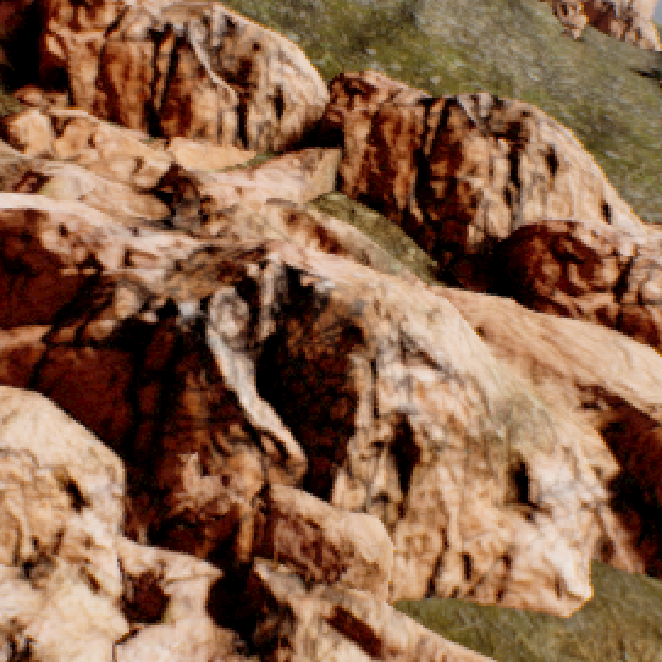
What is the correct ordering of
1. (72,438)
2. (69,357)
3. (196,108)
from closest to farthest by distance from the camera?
(72,438), (69,357), (196,108)

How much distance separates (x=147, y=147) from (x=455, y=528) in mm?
25872

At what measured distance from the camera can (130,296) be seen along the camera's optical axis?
22.0 m

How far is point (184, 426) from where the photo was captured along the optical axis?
67.2 ft

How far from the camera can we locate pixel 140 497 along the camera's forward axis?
801 inches

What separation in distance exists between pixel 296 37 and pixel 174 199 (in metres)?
33.3

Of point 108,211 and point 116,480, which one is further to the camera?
point 108,211

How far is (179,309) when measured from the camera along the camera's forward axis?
21.7 metres

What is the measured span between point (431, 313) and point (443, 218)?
18.0m

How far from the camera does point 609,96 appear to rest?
7370 centimetres

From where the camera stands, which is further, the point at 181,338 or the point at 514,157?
the point at 514,157

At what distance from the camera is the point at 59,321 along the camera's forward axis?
22.3m

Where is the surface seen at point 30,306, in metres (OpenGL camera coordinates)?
(-9.01, 0.80, -22.86)

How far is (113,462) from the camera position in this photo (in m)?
20.4

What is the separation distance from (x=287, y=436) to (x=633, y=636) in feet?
39.1

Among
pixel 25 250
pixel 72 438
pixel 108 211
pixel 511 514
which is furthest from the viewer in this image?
pixel 108 211

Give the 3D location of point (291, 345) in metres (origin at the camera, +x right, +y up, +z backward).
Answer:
(-1.16, -0.33, -22.08)

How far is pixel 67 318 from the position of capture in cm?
2226

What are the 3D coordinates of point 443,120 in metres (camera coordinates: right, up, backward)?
(6.28, 12.11, -44.16)

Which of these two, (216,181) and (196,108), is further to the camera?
(196,108)

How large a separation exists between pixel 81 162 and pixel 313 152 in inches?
511

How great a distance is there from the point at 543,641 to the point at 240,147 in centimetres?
3059

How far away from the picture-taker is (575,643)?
22855 millimetres
